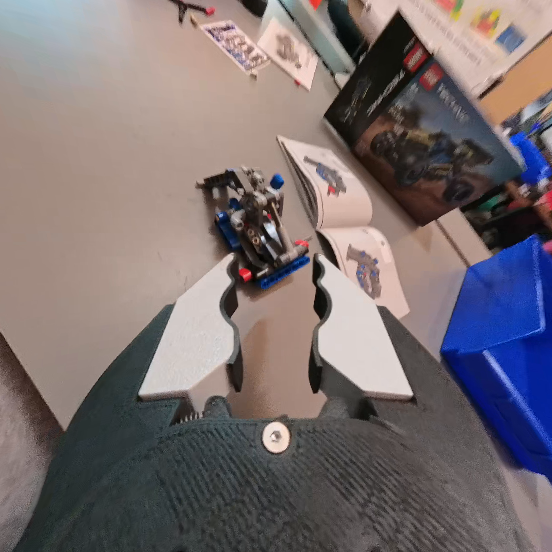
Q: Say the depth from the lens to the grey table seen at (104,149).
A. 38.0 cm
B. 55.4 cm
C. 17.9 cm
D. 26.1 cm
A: C
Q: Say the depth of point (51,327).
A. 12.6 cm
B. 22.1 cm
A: A
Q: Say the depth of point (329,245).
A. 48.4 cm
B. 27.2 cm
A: B
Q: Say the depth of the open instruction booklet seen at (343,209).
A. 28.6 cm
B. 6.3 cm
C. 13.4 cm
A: A
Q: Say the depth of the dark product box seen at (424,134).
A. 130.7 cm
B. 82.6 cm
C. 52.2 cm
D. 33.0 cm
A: D
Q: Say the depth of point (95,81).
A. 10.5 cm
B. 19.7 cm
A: B
